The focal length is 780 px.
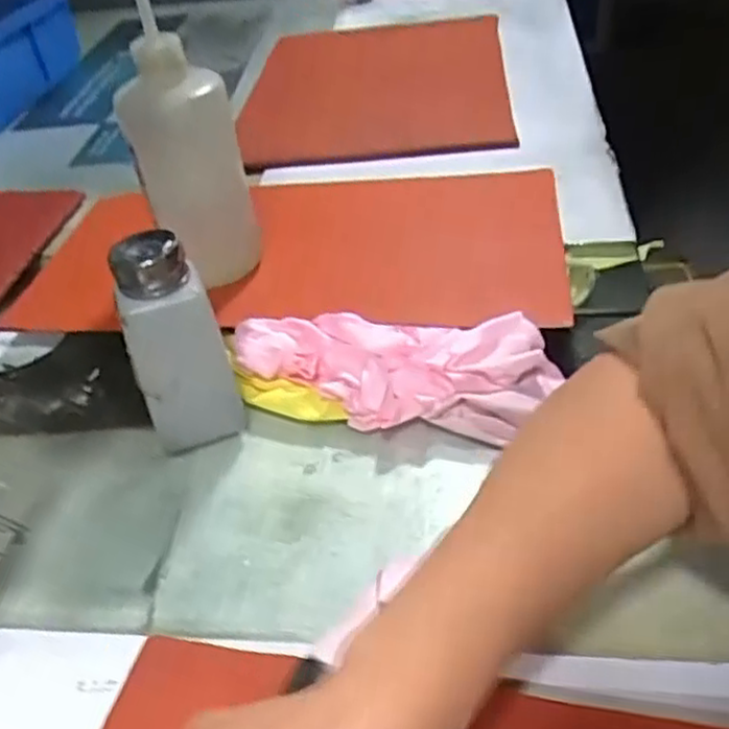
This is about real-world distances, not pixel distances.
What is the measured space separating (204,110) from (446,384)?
0.24 m

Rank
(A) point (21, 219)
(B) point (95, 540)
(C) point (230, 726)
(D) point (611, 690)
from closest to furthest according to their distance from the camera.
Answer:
(C) point (230, 726)
(D) point (611, 690)
(B) point (95, 540)
(A) point (21, 219)

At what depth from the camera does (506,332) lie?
0.48 metres

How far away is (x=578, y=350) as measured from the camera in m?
0.51

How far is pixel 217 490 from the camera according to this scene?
45.9cm

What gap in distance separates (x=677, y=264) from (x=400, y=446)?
0.885 ft

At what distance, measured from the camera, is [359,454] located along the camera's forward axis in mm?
462

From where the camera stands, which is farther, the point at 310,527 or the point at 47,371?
the point at 47,371

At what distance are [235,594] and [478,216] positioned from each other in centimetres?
39.9

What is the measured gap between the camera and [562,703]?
0.32 metres

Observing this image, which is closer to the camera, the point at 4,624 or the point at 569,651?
the point at 569,651

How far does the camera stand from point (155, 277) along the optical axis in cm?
41.8

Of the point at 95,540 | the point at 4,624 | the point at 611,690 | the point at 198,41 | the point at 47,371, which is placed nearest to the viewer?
the point at 611,690

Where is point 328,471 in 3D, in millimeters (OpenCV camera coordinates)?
(-21, 63, 454)

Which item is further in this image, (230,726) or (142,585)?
(142,585)

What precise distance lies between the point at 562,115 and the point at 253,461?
0.84 m

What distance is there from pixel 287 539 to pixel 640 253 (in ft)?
1.06

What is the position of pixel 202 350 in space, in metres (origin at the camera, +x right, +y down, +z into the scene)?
(-0.094, -0.008, 0.451)

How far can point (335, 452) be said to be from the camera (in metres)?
0.47

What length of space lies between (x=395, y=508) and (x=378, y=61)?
2.557 feet

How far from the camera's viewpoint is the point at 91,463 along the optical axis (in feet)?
1.62

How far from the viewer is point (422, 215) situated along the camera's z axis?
2.209 feet

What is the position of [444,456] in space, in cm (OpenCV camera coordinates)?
(4.6, 5.4, 45.0)
